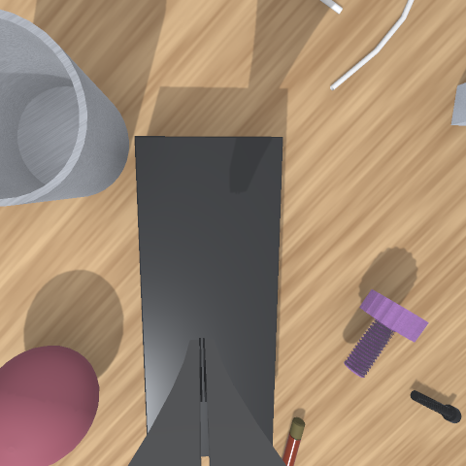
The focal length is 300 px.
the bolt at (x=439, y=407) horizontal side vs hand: right
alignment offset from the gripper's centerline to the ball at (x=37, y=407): left by 9 centimeters; down by 5 centimeters
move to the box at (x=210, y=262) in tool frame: right by 1 centimeter; up by 2 centimeters; forward by 7 centimeters
